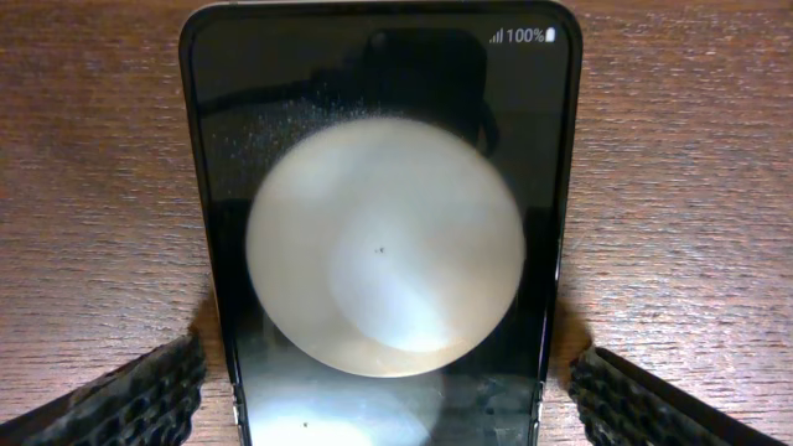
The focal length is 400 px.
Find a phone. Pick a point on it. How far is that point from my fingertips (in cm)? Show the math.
Where the fingertips would meet: pixel (393, 366), depth: about 9.5 cm
Phone: pixel (299, 67), depth: about 7.4 cm
Forward = object depth - fingertip depth = 7.4 - 9.5 = -2.1 cm
Right of the fingertips: about -1.7 cm
Down from the fingertips: about -6.2 cm
Total distance = sqrt(forward^2 + right^2 + down^2) = sqrt((-2.1)^2 + (-1.7)^2 + (-6.2)^2) = 6.8 cm
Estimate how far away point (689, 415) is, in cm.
6.4
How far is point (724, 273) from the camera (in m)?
0.090
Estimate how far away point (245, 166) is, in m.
0.079
